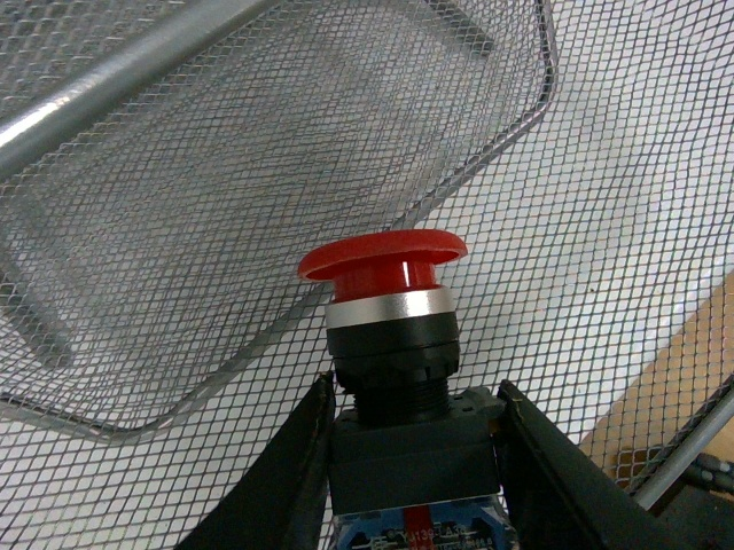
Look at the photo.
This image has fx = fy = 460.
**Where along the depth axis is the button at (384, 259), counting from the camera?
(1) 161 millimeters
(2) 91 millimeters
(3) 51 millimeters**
(2)

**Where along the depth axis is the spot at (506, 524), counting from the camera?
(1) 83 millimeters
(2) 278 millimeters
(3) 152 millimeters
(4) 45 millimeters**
(1)

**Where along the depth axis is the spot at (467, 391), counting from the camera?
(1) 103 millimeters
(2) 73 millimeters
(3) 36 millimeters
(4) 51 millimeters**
(1)

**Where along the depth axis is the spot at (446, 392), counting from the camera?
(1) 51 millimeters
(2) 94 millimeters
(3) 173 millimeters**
(2)

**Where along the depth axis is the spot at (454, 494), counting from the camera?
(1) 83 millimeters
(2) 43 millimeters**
(1)

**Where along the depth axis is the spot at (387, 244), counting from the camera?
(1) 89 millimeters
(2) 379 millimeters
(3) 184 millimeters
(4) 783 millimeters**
(1)

